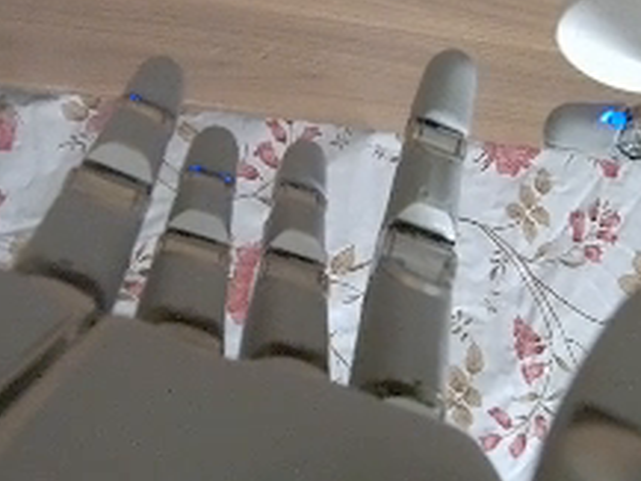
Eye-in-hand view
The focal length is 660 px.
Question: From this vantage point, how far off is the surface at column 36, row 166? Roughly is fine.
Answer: The surface at column 36, row 166 sits about 60 cm away.

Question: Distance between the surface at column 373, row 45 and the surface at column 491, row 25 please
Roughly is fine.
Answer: Close to 9 cm.

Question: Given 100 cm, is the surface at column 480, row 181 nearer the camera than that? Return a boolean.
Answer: true

